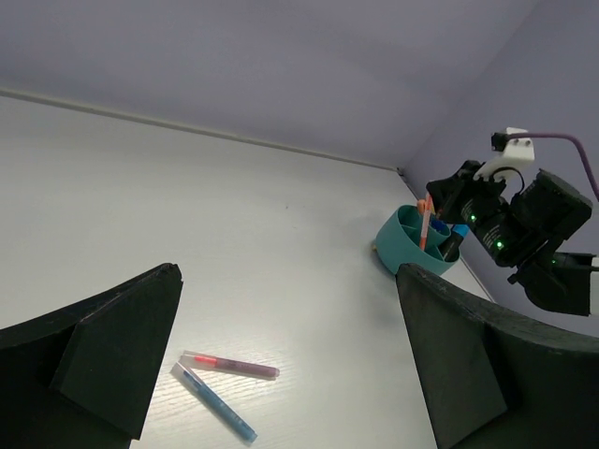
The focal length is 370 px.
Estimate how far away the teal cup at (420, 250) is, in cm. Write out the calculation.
Actual size ~ 14.0 cm
Edges: (388, 218), (442, 273)
Apparent size = sqrt((442 - 388)**2 + (273 - 218)**2) = 77 px
Depth = focal length * actual size / apparent size = 370 * 14.0 / 77 = 67.3 cm
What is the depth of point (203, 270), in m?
0.513
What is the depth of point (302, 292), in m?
0.572
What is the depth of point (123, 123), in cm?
64.9
